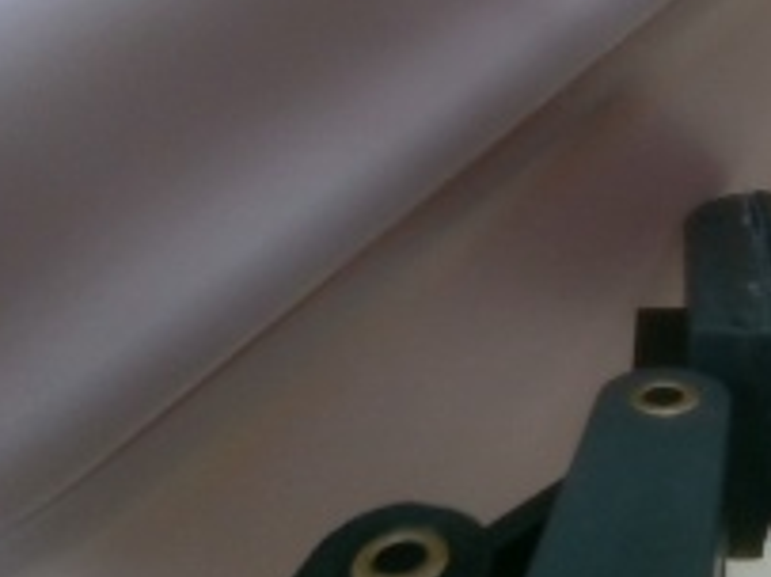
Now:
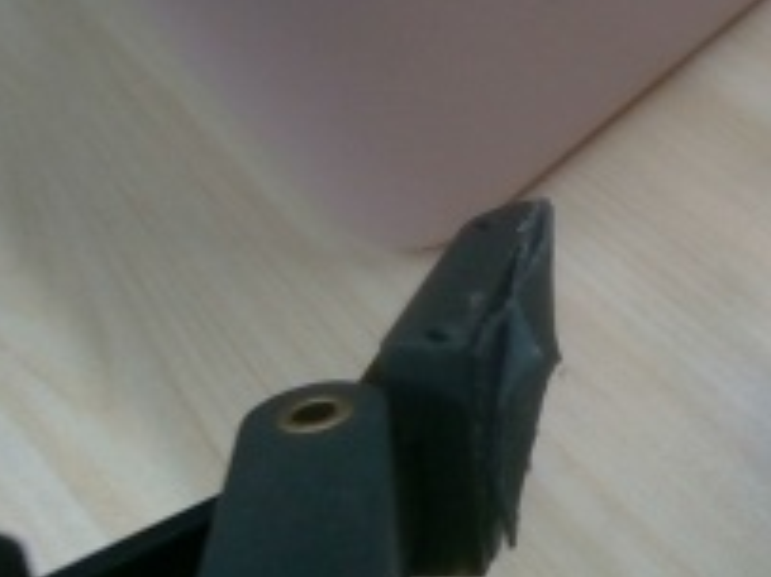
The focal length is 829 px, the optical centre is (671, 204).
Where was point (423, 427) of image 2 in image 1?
on the gripper
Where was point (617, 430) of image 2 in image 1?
out of view
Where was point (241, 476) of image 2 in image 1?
on the gripper
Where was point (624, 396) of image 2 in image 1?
out of view
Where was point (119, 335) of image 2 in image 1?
out of view
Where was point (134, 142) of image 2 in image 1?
out of view
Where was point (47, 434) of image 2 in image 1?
out of view
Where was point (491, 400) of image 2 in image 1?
on the gripper
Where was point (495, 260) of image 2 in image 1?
on the gripper
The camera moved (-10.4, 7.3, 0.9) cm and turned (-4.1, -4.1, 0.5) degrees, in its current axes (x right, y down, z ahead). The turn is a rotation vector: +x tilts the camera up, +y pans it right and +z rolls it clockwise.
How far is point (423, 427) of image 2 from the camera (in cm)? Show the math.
Same point in image 1: it moves with the camera, so can't triangulate
Depth ≈ 6.9 cm
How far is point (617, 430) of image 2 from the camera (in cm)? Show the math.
Same point in image 1: out of view, so can't triangulate
Depth ≈ 14.4 cm
